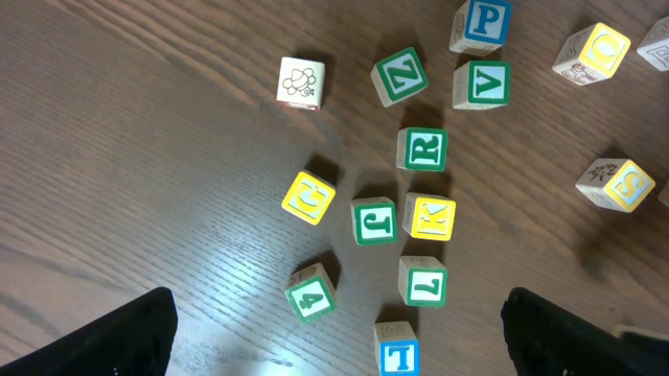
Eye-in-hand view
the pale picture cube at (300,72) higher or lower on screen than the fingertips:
higher
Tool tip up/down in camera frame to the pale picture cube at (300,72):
up
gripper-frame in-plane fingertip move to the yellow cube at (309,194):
left by 2 cm, down by 4 cm
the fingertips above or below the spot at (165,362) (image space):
above
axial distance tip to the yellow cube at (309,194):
15 cm
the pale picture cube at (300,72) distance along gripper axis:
18 cm
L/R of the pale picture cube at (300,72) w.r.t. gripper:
left
